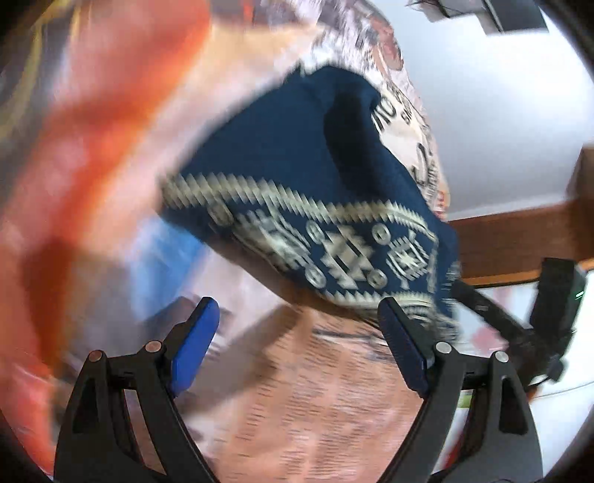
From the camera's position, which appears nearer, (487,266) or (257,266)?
(257,266)

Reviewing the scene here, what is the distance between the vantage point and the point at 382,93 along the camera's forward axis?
282 millimetres

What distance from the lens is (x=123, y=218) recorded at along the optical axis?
103 mm

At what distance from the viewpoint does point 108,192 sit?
0.297 ft

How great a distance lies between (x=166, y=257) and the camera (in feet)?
0.389

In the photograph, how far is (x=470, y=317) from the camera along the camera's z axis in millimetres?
1024

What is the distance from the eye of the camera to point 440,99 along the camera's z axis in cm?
108.7

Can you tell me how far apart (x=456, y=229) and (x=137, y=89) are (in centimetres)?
254.2

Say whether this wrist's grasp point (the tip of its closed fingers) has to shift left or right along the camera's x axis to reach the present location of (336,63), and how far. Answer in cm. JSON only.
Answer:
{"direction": "right", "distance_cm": 5.5}

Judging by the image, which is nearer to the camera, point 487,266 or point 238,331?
point 238,331

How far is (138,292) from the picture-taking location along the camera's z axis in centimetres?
10.7

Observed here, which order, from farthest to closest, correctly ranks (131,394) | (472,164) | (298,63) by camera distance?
(472,164) → (298,63) → (131,394)

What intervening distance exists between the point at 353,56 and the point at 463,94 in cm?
140.0

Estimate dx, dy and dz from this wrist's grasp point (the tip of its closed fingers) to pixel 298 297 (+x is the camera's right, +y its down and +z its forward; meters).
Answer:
(0.001, 0.006, 0.028)

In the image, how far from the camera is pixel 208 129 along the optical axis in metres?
0.137

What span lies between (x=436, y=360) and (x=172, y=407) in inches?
3.35

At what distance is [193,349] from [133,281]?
0.210ft

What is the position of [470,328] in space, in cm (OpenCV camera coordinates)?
(102.5, 52.4, 98.4)

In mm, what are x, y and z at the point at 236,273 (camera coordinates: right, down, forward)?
(-39, 21, 141)

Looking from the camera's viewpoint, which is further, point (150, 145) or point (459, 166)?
point (459, 166)

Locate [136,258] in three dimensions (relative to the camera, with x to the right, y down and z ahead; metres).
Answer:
(-0.092, 0.011, 0.106)

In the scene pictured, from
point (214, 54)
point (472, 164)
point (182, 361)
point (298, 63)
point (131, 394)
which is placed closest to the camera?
point (182, 361)

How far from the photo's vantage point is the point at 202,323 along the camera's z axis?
3.50 inches

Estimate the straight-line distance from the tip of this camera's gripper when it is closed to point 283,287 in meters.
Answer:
0.026

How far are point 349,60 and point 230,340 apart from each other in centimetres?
37.2

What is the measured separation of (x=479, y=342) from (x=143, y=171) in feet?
4.965

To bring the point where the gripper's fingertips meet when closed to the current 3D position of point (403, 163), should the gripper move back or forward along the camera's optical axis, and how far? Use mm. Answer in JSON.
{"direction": "forward", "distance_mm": 186}
